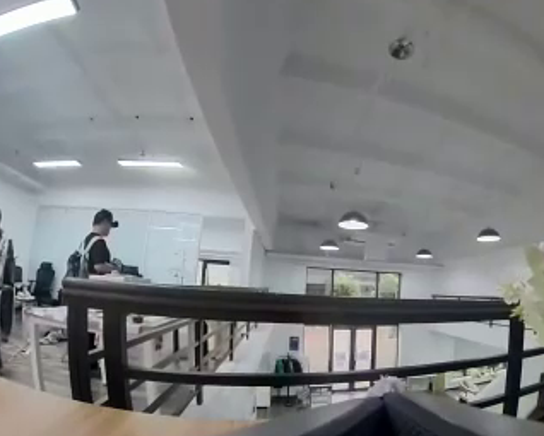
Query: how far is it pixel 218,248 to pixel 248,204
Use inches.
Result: 77.3 in
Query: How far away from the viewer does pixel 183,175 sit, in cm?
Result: 551.0 cm
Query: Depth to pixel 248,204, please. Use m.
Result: 3.791 m
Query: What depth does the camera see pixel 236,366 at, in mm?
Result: 2691 mm
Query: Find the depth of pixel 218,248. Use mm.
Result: 5420 mm
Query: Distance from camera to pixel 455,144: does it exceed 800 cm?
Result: no
